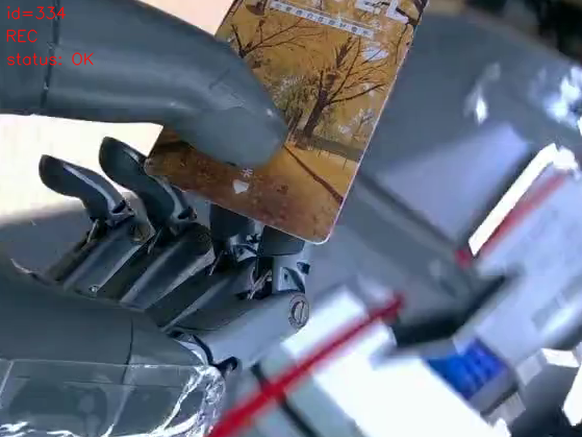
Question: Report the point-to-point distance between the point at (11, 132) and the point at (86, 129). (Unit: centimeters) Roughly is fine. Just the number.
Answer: 5

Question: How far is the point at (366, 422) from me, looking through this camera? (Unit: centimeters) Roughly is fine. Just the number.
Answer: 344

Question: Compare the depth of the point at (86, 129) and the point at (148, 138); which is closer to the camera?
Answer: point at (86, 129)

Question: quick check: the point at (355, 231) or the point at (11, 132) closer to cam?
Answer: point at (11, 132)

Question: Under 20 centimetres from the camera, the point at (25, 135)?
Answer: No

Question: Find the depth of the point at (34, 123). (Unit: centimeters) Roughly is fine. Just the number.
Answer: 30

